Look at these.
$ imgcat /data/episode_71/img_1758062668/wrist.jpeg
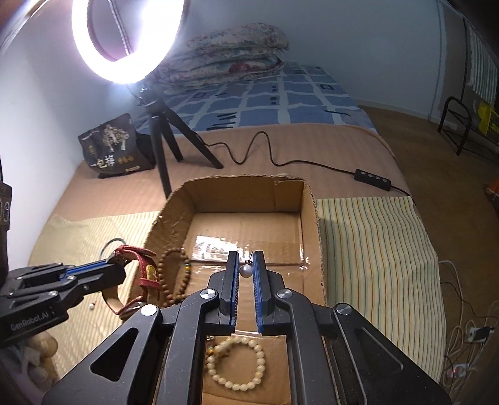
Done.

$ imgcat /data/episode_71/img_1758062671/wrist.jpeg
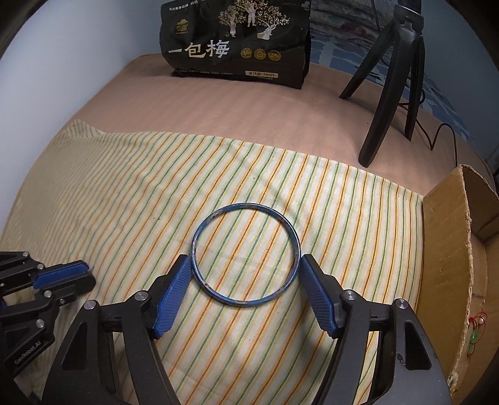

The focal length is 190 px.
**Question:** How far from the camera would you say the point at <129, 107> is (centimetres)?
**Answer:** approx. 22.5 centimetres

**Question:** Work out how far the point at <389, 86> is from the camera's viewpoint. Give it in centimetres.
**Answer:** approx. 10.9 centimetres

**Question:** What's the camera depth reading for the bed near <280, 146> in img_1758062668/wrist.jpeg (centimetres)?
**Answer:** approx. 36.7 centimetres

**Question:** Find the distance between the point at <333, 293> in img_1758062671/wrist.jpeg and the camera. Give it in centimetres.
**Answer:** approx. 7.6 centimetres

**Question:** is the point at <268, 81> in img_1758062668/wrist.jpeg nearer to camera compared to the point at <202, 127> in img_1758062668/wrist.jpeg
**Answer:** no

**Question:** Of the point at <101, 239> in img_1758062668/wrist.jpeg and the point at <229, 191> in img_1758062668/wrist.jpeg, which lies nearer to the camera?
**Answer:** the point at <229, 191> in img_1758062668/wrist.jpeg

